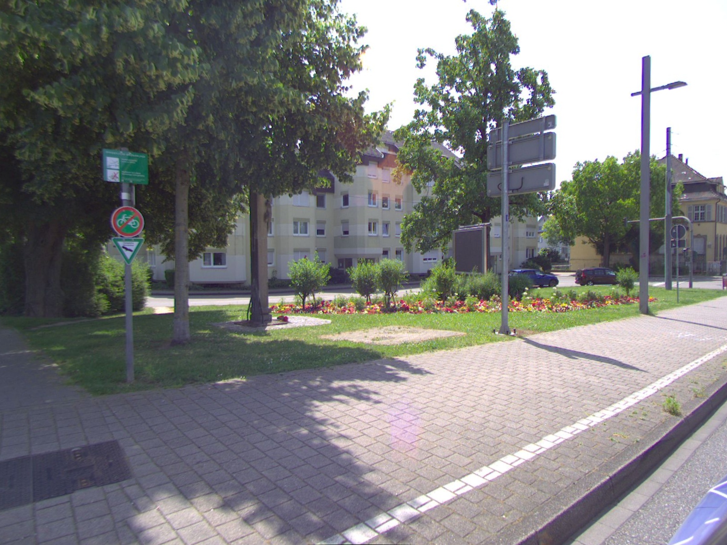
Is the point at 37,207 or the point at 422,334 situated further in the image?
the point at 37,207

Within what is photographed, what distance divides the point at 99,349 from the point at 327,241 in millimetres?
39023

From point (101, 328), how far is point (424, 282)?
1157 cm

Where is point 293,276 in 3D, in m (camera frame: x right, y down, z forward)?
(-2.29, 0.12, 14.82)

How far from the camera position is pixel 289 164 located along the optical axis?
314 inches

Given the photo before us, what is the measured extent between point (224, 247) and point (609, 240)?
2011 inches

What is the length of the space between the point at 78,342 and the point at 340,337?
4.26 meters

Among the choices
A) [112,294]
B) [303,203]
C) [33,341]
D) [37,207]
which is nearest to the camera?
[33,341]

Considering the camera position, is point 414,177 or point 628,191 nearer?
point 414,177

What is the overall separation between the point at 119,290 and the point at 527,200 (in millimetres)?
21686

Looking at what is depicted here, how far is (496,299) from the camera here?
603 inches

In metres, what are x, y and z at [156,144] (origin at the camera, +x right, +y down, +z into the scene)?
(-2.30, -1.37, 4.99)

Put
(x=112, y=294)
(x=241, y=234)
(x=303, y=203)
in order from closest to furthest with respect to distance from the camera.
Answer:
(x=112, y=294) < (x=241, y=234) < (x=303, y=203)

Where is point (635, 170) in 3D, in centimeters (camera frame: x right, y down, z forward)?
(2960, -1062, 4908)

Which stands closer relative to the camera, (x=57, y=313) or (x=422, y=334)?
(x=422, y=334)

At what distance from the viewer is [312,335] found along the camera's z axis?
843cm

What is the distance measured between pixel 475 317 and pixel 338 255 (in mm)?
35025

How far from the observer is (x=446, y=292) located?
15037 millimetres

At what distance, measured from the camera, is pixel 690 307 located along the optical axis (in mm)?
15957

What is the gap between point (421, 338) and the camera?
7.78 metres

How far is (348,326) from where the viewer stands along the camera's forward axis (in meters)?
9.86

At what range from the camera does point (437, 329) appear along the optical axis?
9.15 metres

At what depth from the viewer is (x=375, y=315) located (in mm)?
11907
